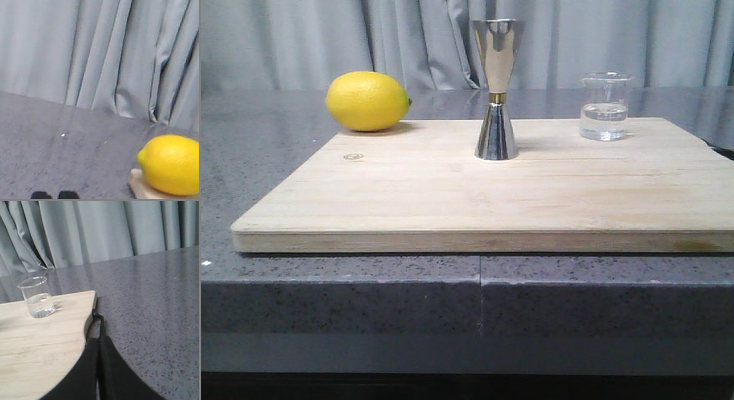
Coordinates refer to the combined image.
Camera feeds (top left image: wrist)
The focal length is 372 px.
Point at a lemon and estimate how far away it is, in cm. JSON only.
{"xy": [179, 164], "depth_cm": 39.2}
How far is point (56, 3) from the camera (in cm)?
72.6
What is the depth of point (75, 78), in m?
0.786
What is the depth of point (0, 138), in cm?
52.4
